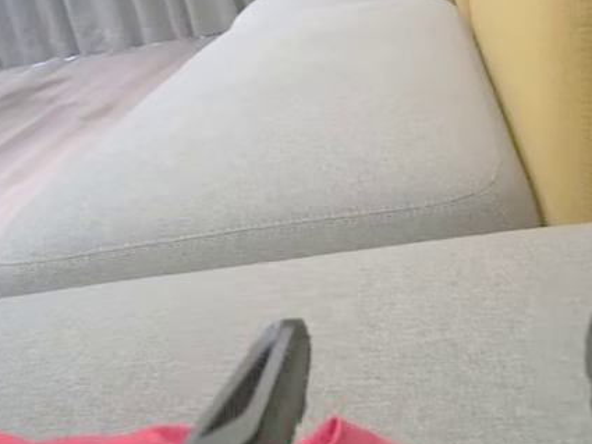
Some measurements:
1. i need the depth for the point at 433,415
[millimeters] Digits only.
298
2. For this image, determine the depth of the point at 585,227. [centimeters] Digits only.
45.8
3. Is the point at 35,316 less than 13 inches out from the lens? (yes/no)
no
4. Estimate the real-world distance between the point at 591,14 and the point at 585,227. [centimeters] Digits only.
16.9
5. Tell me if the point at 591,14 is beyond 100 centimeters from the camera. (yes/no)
no
